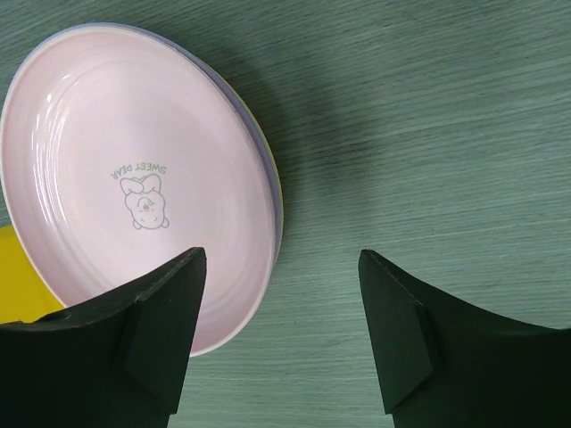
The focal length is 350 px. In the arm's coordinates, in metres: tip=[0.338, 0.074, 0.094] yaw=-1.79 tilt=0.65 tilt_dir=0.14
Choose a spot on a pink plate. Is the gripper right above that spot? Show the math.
Pink plate: pixel (134, 165)
Spot straight below the gripper: (314, 210)
Error right in the image ≈ -0.115 m
Error up in the image ≈ 0.027 m
Image right, in the arm's axes = (cos(yaw), sin(yaw)) = (cos(-1.79), sin(-1.79)) = (-0.217, -0.976)
Image up, in the arm's axes = (-sin(yaw), cos(yaw)) = (0.976, -0.217)
Move = error right × image right + error up × image up = -0.115 × (-0.217, -0.976) + 0.027 × (0.976, -0.217) = (0.051, 0.106) m
Goal = tip + move = (0.338, 0.074) + (0.051, 0.106) = (0.389, 0.180) m
Length of the move = √(0.051² + 0.106²) = 0.118 m
Lined up (within 0.02 m)? 0.118 ≥ 0.02, so no
